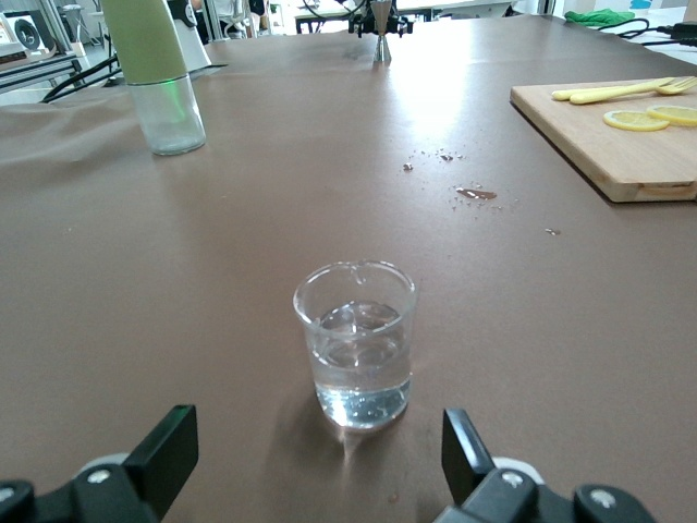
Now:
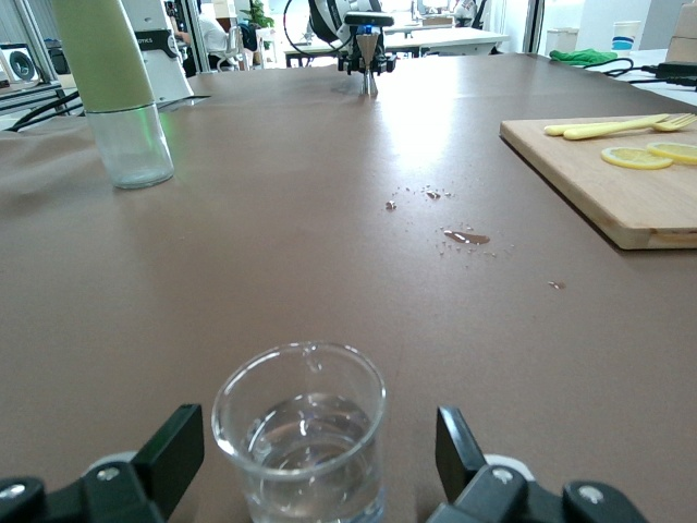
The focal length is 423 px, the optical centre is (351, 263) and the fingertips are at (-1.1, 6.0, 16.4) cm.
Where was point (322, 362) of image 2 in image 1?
[366, 276]
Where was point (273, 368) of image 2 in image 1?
[328, 281]
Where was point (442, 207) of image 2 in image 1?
[455, 168]
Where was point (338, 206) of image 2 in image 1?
[360, 168]
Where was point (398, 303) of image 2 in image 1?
[416, 247]
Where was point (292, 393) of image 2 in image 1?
[344, 301]
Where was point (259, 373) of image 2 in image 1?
[319, 282]
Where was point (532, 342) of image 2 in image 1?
[530, 278]
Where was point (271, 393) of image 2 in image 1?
[329, 299]
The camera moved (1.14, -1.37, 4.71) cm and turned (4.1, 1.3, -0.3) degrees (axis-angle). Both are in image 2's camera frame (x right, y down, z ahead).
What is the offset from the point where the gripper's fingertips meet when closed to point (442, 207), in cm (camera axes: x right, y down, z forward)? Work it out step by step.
Same point in image 1: (455, 168)
Lens distortion: small
With the camera's turn undone = (455, 168) rotated by (-4.1, -1.3, 0.3) degrees = (444, 200)
Parallax in y = 200 − 207 = -7 px, too small to triangulate
Estimated depth ≈ 37.4 cm
Right of the camera = (x − centre x) × depth ÷ focal length = (442 − 351) × 37.4 ÷ 423 = 8.0 cm
Down from the camera = (y − centre y) × depth ÷ focal length = (207 − 263) × 37.4 ÷ 423 = -5.0 cm
From the fingertips = (right, down, depth) − fingertips = (8.0, -5.0, 37.4) − (-1.1, 6.0, 16.4) = (9.1, -11.0, 21.0) cm
Would the fingertips close on that exact spot? no
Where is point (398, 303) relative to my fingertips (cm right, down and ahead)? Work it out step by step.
Same point in image 1: (416, 247)
Lens distortion: small
With the camera's turn undone = (416, 247) rotated by (-4.1, -1.3, 0.3) degrees = (406, 278)
Parallax in y = 278 − 303 = -25 px
Pixels from centre = 278 − 263 = 15 px
Depth = (focal length × move down − pixels from centre × move ahead) ÷ parallax = (423 × (-1.37) − 15 × 4.71) ÷ (-25) = (-579.51 − 70.65) ÷ (-25) = -650.16 ÷ (-25) = 26.0 cm
Right of the camera = (x − centre x) × depth ÷ focal length = (398 − 351) × 26.0 ÷ 423 = 2.9 cm
Down from the camera = (y − centre y) × depth ÷ focal length = (303 − 263) × 26.0 ÷ 423 = 2.5 cm
From the fingertips = (right, down, depth) − fingertips = (2.9, 2.5, 26.0) − (-1.1, 6.0, 16.4) = (4.0, -3.5, 9.6) cm
Would the fingertips close on that exact spot? no
